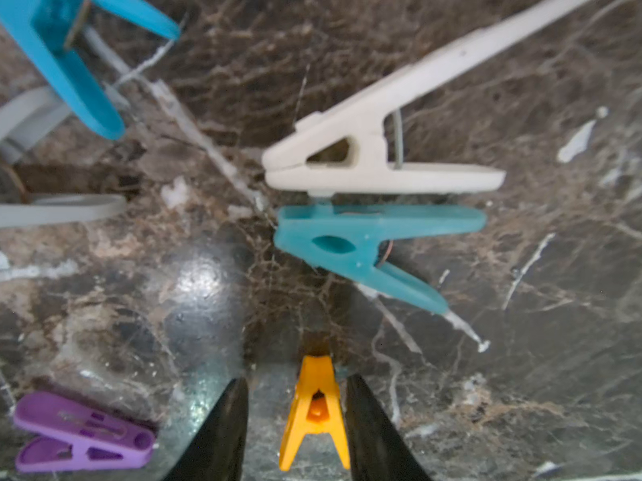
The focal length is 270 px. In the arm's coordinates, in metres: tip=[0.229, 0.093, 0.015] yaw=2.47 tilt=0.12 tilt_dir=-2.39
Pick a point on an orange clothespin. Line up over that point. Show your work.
Orange clothespin: at (314, 412)
Where the gripper would land: (296, 393)
Offset right in the picture ≈ 0.007 m
Offset up in the picture ≈ -0.006 m
Picture right, in the arm's axes = (cos(yaw), sin(yaw)) = (cos(2.47), sin(2.47)) = (-0.783, 0.622)
Picture up, in the arm's axes = (-sin(yaw), cos(yaw)) = (-0.622, -0.783)
Move = offset right × picture right + offset up × picture up = 0.007 × (-0.783, 0.622) + (-0.006) × (-0.622, -0.783) = (-0.002, 0.009) m
Target = tip + move = (0.229, 0.093) + (-0.002, 0.009) = (0.227, 0.102) m
Distance to move = √((-0.002)² + 0.009²) = 0.009 m
Lined up before moving (within 0.02 m)? 0.009 < 0.02, so yes
